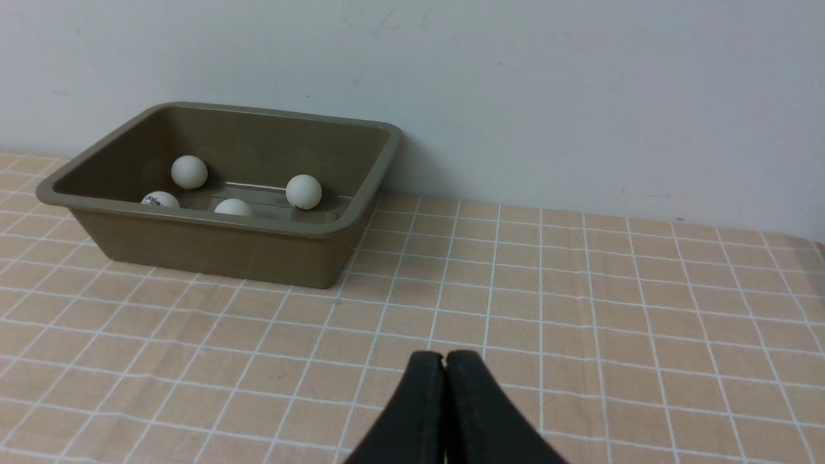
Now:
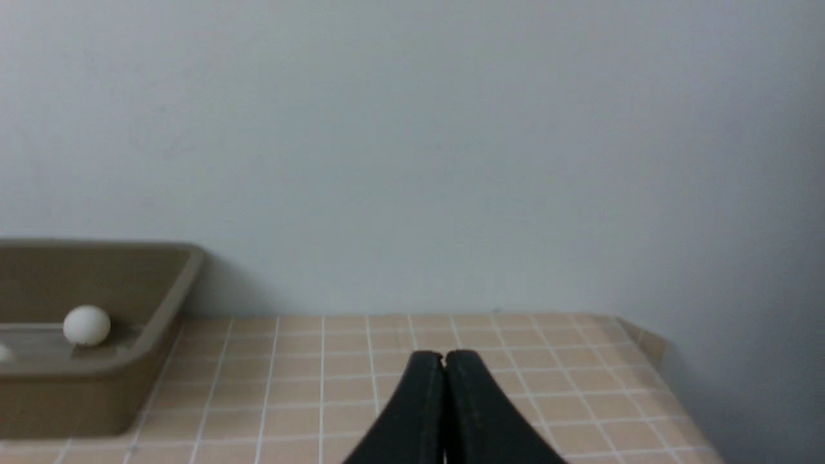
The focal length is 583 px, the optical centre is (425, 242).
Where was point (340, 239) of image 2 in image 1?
[524, 133]
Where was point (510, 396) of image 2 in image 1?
[677, 308]
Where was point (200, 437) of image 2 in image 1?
[388, 300]
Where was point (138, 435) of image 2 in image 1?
[341, 290]
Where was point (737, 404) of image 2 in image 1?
out of view
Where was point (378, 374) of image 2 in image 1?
[546, 267]
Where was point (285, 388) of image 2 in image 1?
[461, 268]
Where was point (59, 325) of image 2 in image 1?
[282, 188]
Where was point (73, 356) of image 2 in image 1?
[293, 216]
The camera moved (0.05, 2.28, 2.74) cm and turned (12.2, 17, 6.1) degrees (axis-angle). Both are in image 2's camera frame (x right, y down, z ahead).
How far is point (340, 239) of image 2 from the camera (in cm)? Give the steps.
Same point in image 1: (524, 133)
Lens distortion: small
Without the rotation = (524, 133) rotated by (-12.2, -17, -6.1) degrees = (344, 259)
Shift in y = 259 - 239 = 20 px
Pixels from centre = 259 - 242 = 17 px
Depth = (focal length * move down - pixels from centre * move ahead) / shift = (583 * 2.28 - 17 * 2.74) / 20 = (1329.24 - 46.58) / 20 = 1282.66 / 20 = 64.1 cm
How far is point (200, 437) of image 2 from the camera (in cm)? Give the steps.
Same point in image 1: (388, 300)
Lens distortion: small
Without the rotation = (388, 300) rotated by (-12.2, -17, -6.1) degrees = (213, 453)
Shift in y = 453 - 437 = 16 px
Pixels from centre = 453 - 242 = 211 px
Depth = (focal length * move down - pixels from centre * move ahead) / shift = (583 * 2.28 - 211 * 2.74) / 16 = (1329.24 - 578.14) / 16 = 751.1 / 16 = 46.9 cm
